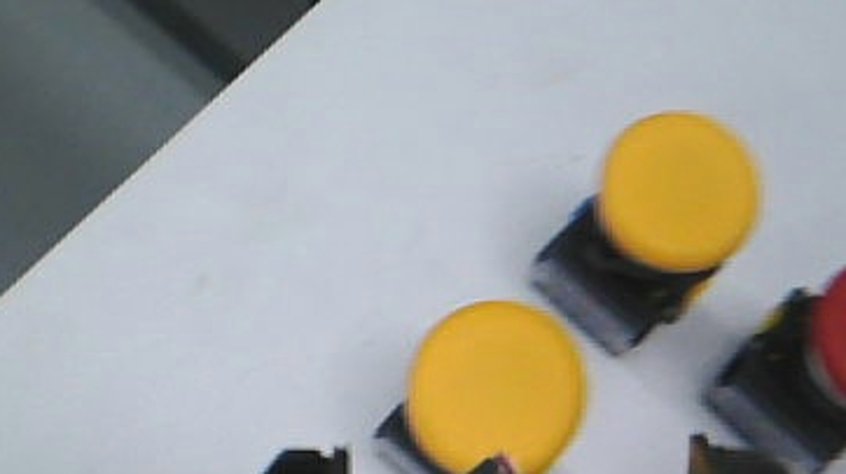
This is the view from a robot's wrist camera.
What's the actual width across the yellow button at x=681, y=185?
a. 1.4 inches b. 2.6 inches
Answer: a
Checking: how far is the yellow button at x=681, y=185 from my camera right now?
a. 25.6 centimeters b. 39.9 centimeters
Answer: a
